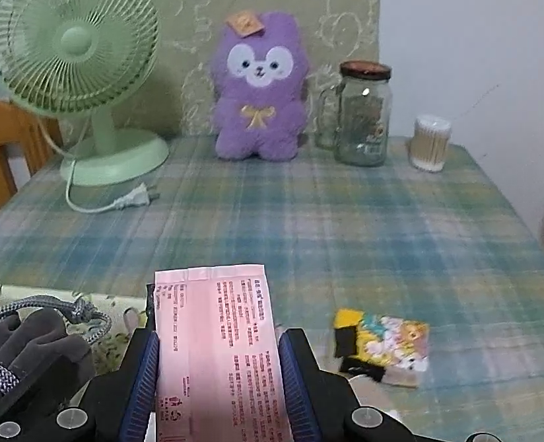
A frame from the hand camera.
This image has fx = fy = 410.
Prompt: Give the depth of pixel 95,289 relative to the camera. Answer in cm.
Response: 36.6

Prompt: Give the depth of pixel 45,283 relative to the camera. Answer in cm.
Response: 37.0

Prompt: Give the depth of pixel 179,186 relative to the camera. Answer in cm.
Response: 53.8

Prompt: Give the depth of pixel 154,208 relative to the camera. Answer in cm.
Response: 49.1

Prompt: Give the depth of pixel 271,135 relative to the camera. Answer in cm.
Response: 57.6

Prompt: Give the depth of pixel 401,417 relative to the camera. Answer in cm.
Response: 24.6

